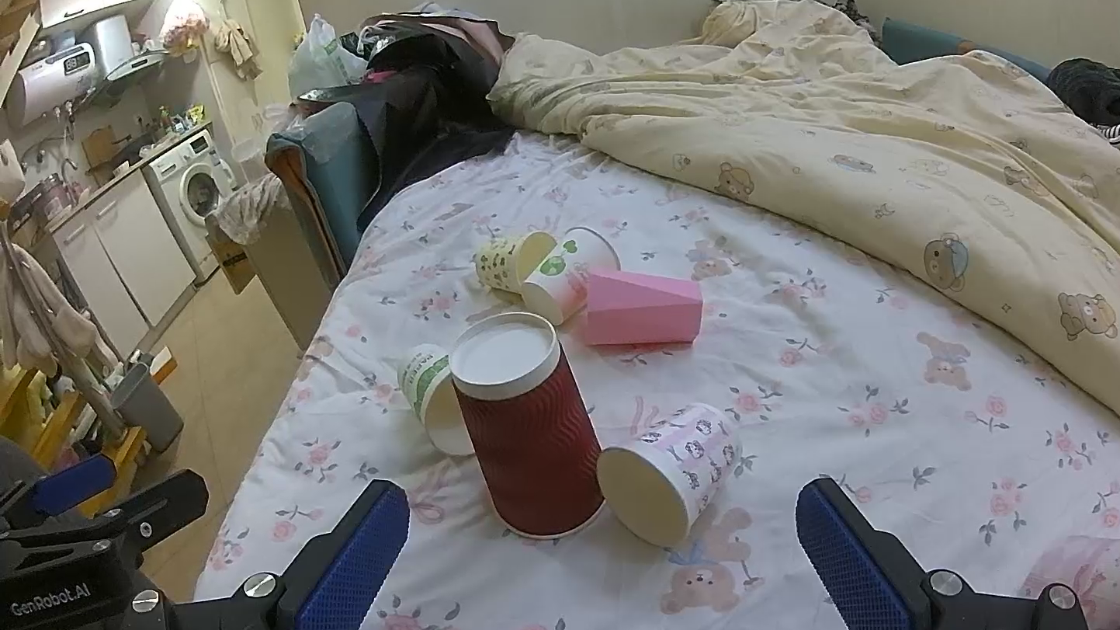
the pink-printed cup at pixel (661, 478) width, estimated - 5.5 centimeters
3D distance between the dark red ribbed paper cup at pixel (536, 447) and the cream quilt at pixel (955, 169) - 60.2 centimeters
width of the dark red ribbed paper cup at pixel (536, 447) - 6.5 centimeters
